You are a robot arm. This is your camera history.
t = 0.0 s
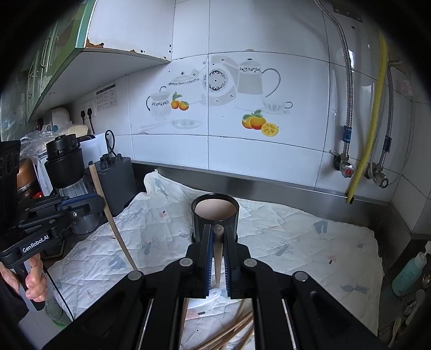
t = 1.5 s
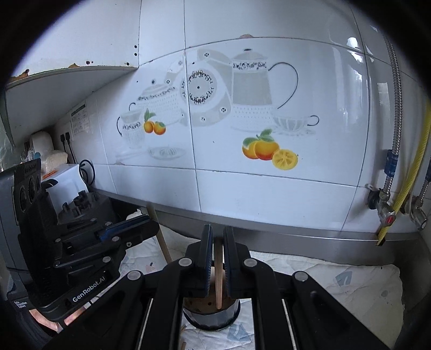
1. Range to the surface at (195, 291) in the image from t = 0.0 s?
6.7 centimeters
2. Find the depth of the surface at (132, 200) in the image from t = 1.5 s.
44.8 centimeters
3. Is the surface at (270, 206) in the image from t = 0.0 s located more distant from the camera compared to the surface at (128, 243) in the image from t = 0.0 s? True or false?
True
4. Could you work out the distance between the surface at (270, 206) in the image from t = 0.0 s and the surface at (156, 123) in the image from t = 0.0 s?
44.6 centimeters
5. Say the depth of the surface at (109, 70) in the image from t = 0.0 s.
32.9 centimeters
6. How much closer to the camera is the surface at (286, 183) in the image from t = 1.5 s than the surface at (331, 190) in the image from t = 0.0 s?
11.5 centimeters
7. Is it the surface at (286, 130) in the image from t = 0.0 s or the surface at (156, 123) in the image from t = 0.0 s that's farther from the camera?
The surface at (156, 123) in the image from t = 0.0 s
